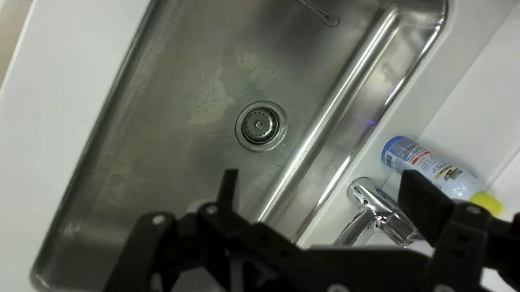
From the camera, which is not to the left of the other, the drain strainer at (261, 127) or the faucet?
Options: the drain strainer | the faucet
the faucet
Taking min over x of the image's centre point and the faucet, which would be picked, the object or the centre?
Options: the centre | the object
the centre
